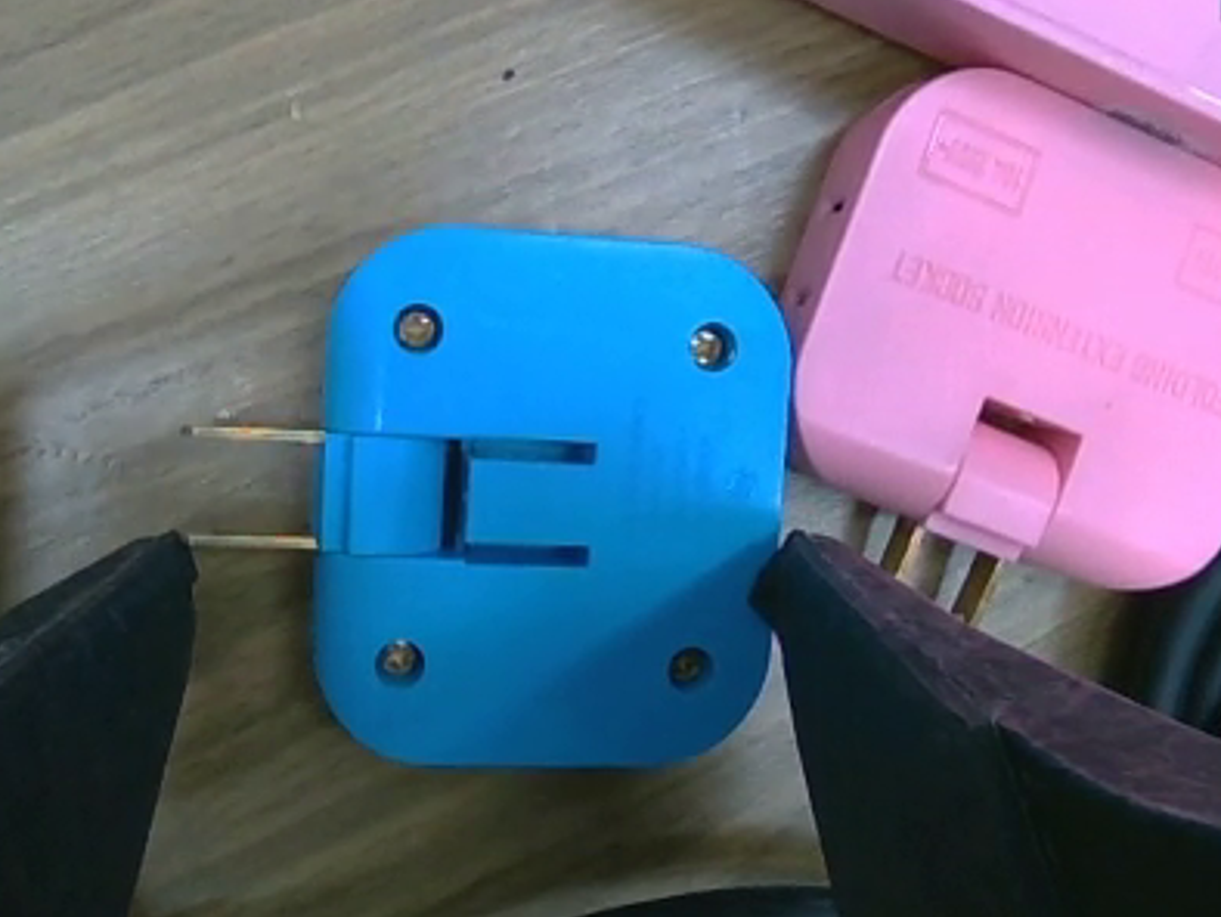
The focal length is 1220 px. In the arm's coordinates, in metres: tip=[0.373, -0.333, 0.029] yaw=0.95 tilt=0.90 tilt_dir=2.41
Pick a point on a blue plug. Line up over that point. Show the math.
Blue plug: at (556, 410)
Where the gripper would land: (485, 558)
Offset right in the picture: about 0.007 m
Offset up in the picture: about 0.017 m
Picture right, in the arm's axes = (cos(yaw), sin(yaw)) = (cos(0.95), sin(0.95)) = (0.582, 0.813)
Picture up, in the arm's axes = (-sin(yaw), cos(yaw)) = (-0.813, 0.582)
Move = offset right * picture right + offset up * picture up = 0.007 * (0.582, 0.813) + 0.017 * (-0.813, 0.582) = (-0.010, 0.016) m
Goal = tip + move = (0.373, -0.333) + (-0.010, 0.016) = (0.363, -0.317) m
Distance to move = sqrt((-0.010)^2 + 0.016^2) = 0.019 m
Lined up already (within 0.02 m)? 0.019 < 0.02, so yes
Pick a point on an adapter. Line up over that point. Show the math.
Adapter: at (1052, 314)
Where the gripper would land: (485, 558)
Offset right in the picture: about 0.071 m
Offset up in the picture: about 0.030 m
Picture right, in the arm's axes = (cos(yaw), sin(yaw)) = (cos(0.95), sin(0.95)) = (0.582, 0.813)
Picture up, in the arm's axes = (-sin(yaw), cos(yaw)) = (-0.813, 0.582)
Move = offset right * picture right + offset up * picture up = 0.071 * (0.582, 0.813) + 0.030 * (-0.813, 0.582) = (0.017, 0.075) m
Goal = tip + move = (0.373, -0.333) + (0.017, 0.075) = (0.390, -0.258) m
Distance to move = sqrt(0.017^2 + 0.075^2) = 0.077 m
Lined up already (within 0.02 m)? 0.077 >= 0.02, so no
